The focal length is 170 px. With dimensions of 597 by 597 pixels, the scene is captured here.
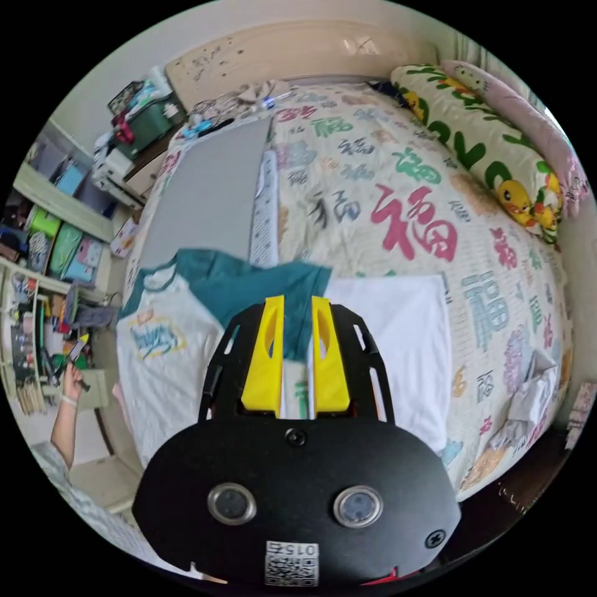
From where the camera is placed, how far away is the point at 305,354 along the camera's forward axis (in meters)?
0.343

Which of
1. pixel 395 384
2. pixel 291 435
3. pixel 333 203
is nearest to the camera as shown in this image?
pixel 291 435

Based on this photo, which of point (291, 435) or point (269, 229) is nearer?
point (291, 435)

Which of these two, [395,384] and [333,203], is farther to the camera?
[333,203]

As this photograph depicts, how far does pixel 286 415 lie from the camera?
1.099ft

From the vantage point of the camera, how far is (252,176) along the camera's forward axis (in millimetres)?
466

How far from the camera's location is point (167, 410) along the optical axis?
36.6 cm

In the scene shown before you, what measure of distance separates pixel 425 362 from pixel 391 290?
0.532 feet

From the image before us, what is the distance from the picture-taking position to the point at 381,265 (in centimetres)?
35.0

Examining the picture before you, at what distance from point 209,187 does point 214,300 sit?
0.435 meters

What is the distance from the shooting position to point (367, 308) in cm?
32.2

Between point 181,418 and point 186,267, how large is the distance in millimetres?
428

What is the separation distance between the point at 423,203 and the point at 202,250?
2.047 feet

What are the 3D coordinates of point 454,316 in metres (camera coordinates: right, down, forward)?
(0.347, 0.030, 0.301)

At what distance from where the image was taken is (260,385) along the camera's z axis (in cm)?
6.6

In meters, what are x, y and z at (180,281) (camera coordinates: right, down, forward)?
(-0.338, -0.062, 0.423)

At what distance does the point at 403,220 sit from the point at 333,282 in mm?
251

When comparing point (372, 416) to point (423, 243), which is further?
point (423, 243)

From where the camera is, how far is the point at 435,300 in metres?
0.309

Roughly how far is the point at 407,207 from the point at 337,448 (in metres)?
0.513

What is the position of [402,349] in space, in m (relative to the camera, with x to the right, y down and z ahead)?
(0.197, 0.090, 0.300)

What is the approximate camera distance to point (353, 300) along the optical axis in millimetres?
329

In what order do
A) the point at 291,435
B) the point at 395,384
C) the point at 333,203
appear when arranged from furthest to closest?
the point at 333,203 → the point at 395,384 → the point at 291,435
